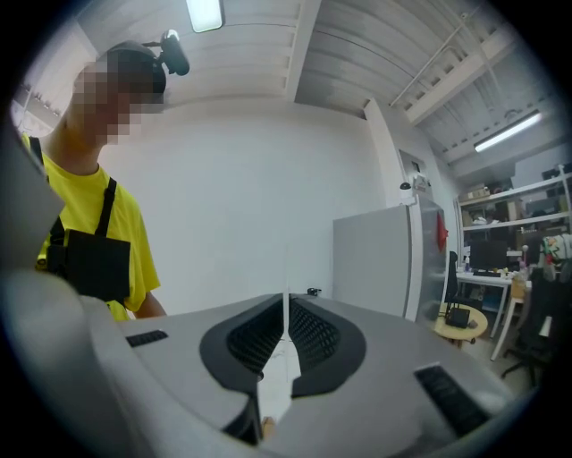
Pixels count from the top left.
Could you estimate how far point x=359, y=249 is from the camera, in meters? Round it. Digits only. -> 0.65
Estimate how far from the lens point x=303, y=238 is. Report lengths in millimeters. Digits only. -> 946
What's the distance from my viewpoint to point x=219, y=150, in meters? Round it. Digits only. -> 0.93
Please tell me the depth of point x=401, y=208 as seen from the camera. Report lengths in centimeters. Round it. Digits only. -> 44
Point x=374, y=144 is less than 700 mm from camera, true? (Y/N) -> N
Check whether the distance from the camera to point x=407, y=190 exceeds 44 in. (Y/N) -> N
